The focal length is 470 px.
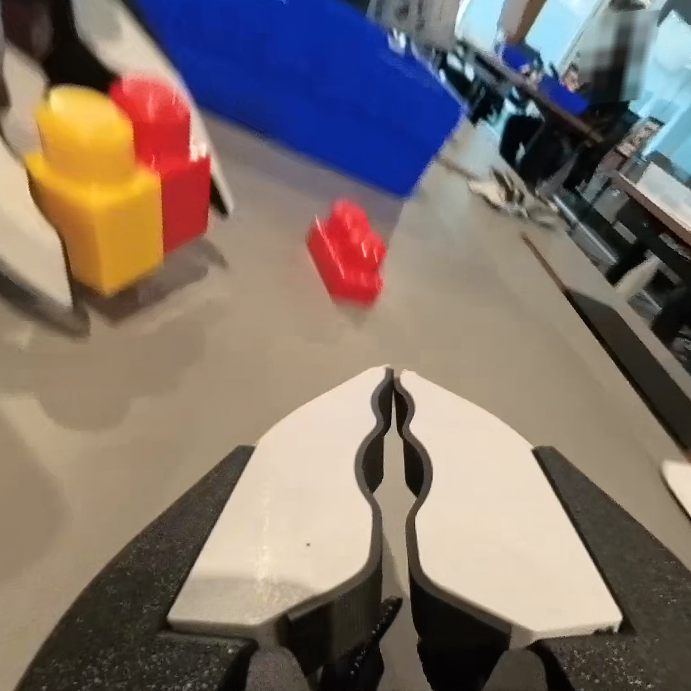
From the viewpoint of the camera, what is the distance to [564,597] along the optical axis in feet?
0.192

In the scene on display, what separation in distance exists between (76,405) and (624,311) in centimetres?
65.9

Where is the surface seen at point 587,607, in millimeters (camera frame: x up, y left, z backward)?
(-36, -33, -57)

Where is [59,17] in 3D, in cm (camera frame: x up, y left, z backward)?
(12.0, 10.4, -20.9)

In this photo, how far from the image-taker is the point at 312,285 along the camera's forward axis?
315 millimetres

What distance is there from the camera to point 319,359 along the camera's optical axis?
260 millimetres

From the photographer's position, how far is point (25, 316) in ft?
0.665

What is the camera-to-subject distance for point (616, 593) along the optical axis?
5.8 centimetres

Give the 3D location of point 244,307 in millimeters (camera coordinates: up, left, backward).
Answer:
(18, 52, -268)

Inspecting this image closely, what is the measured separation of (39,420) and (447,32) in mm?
2291

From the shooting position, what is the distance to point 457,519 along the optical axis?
0.073 metres

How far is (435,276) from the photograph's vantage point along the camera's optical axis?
16.35 inches

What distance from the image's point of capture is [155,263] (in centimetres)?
20.9

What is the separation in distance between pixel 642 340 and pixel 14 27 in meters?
0.618

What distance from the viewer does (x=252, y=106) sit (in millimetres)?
446
